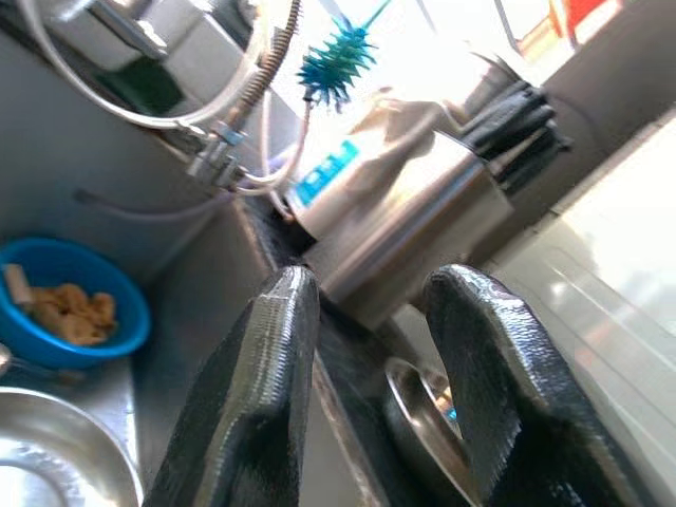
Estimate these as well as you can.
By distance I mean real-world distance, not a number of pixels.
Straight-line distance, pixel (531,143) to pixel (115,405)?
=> 21.9 inches
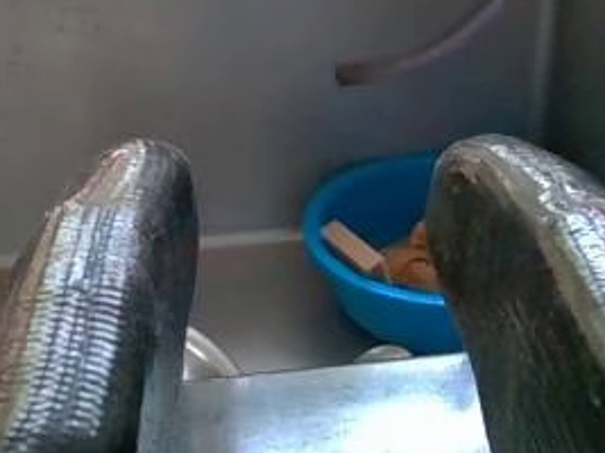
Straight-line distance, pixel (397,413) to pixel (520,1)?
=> 18.7 inches
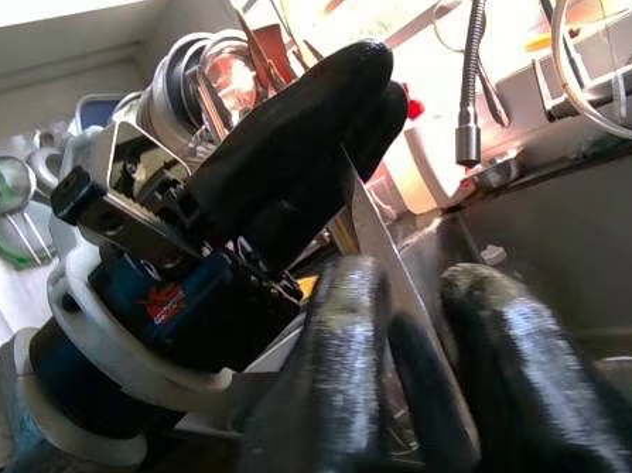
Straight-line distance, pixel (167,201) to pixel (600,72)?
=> 24.1 inches
